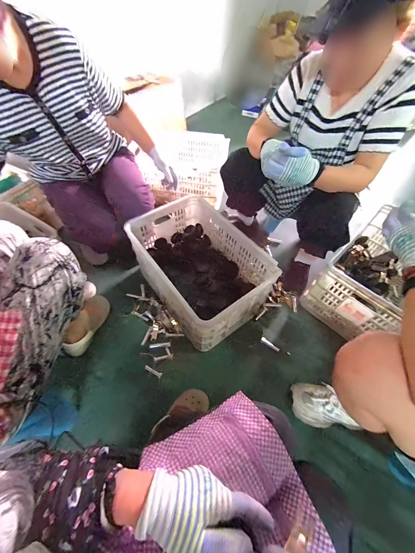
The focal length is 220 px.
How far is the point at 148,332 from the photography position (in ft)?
2.896

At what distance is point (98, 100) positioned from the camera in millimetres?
849

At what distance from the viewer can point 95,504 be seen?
0.270 m

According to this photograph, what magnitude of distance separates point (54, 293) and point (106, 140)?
2.327 ft

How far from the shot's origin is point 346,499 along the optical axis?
716 mm

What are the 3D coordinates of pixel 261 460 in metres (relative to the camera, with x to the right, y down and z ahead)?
(0.091, 0.309, 0.370)

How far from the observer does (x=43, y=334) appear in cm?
54.2

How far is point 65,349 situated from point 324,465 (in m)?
1.020

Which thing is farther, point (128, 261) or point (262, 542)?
point (128, 261)

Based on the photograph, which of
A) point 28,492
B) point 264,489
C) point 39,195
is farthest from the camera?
point 39,195

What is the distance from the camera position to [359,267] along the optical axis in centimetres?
110.1

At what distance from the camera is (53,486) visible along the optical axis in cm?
27.0

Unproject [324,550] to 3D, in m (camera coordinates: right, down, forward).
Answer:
(0.169, 0.397, 0.319)

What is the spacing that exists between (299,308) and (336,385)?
53.4cm

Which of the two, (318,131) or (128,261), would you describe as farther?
(128,261)

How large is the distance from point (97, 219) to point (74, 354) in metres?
0.609

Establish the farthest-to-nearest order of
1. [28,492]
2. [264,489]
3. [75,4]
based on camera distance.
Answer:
1. [75,4]
2. [264,489]
3. [28,492]

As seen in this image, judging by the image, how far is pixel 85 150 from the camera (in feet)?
2.869

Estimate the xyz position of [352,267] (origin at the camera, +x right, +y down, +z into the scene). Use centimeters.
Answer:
(74.2, -4.4, 112.8)

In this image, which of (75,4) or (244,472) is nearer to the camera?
(244,472)

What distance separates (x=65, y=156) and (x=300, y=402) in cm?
124.6

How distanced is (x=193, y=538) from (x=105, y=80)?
1.258 meters

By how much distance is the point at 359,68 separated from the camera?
620mm
